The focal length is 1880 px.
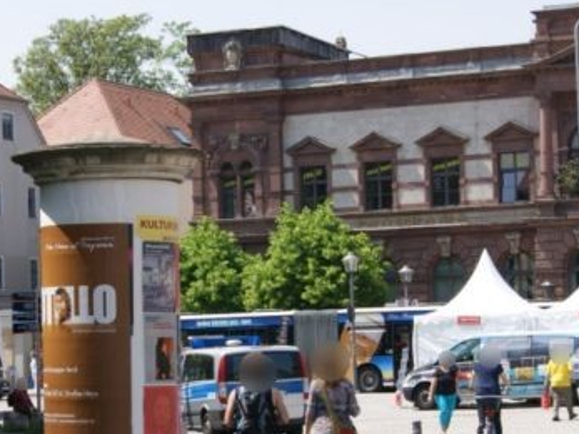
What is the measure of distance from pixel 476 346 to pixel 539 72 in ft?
95.7

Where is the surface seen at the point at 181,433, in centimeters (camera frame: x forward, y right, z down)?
(1600, -93, 185)

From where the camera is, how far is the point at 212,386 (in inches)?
1538

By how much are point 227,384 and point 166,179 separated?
910 inches

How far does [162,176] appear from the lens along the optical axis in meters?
15.9

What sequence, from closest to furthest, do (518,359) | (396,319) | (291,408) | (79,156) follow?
(79,156), (291,408), (518,359), (396,319)

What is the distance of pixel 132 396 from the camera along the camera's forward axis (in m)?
15.6

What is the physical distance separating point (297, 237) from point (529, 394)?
24.5 m

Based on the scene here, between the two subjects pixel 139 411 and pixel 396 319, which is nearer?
pixel 139 411

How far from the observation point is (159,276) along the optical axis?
1589 centimetres

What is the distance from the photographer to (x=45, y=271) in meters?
15.9

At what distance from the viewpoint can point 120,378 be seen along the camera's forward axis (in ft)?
51.1

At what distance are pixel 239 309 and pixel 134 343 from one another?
61.0m

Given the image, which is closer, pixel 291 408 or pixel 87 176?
pixel 87 176

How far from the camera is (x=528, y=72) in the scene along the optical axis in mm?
80596

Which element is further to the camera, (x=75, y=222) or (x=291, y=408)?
(x=291, y=408)

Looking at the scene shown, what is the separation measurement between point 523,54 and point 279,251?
14.2 m

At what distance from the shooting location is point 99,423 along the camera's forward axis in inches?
611

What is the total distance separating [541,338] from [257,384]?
36335mm

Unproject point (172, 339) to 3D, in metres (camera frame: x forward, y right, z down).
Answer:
(15.97, -1.00, 1.05)

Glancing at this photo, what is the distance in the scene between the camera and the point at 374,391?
66657 millimetres

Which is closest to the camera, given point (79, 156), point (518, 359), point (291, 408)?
point (79, 156)

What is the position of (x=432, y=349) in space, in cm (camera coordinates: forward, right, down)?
(5586, 425, 394)
